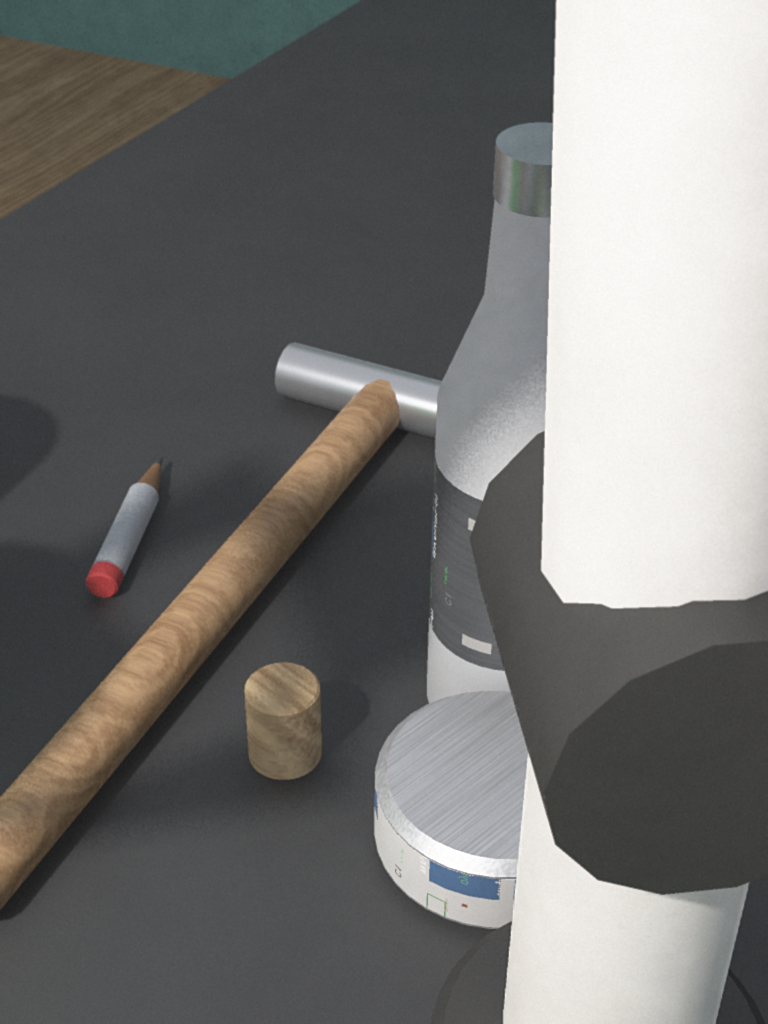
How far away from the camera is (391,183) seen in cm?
95.8

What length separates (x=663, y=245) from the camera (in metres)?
0.259

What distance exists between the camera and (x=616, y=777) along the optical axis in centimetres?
31.4

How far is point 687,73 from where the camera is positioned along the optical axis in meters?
0.240

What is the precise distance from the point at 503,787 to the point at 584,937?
0.146 metres

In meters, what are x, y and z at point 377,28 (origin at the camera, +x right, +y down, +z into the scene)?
(-0.005, -0.363, 1.162)

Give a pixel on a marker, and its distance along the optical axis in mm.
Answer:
(125, 534), 663 mm

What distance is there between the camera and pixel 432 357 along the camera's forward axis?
0.801 meters

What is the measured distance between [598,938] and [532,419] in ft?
0.591

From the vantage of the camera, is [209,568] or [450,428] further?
[209,568]

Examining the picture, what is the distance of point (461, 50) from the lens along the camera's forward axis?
1129 millimetres

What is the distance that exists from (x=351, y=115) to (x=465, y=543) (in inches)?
22.77

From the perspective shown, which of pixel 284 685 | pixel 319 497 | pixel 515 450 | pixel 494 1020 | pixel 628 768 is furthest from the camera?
pixel 319 497

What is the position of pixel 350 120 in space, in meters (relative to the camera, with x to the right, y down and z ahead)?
(-0.022, -0.261, 1.031)

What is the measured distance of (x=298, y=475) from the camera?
0.677 metres

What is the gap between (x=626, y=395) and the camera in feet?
0.919

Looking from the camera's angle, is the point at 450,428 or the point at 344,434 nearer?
the point at 450,428

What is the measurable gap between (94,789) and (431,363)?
12.88 inches
